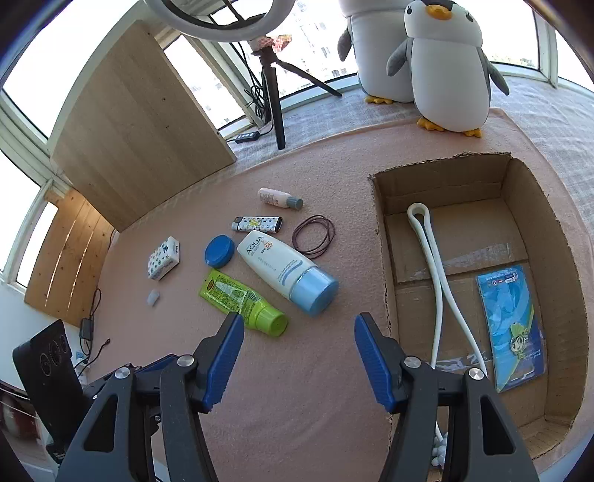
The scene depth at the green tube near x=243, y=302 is ten inches.
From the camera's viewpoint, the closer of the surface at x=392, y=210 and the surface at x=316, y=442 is the surface at x=316, y=442.
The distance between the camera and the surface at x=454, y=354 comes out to six inches.
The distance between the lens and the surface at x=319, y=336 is nine inches.
